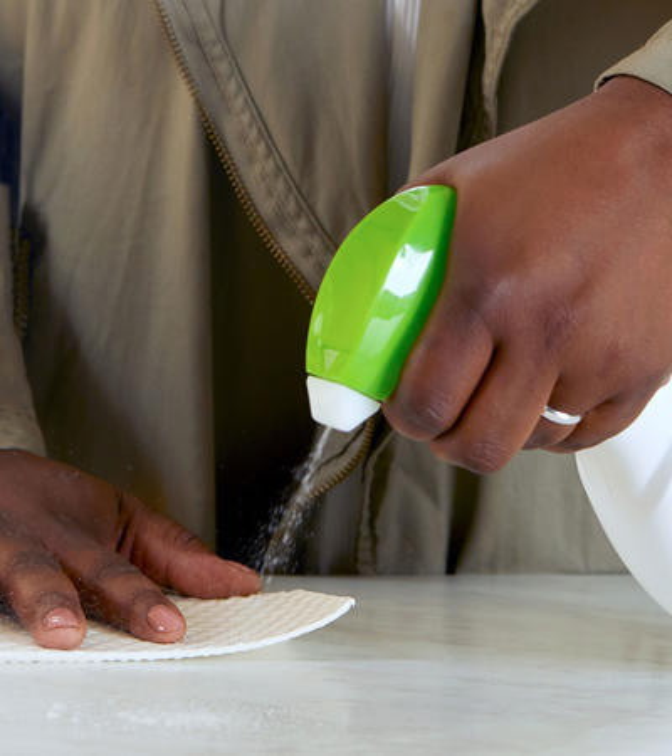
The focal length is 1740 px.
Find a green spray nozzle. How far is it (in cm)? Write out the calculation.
Pixel: (377, 303)
Opposite edges: (323, 424), (427, 187)
Apparent size = √((427 - 323)² + (424 - 187)²) = 259 px
Actual size ≈ 8.5 cm
Depth = focal length · actual size / apparent size = 1740 · 8.5 / 259 = 57.1 cm
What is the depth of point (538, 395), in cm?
57.9
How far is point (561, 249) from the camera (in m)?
0.574
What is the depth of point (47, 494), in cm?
77.1
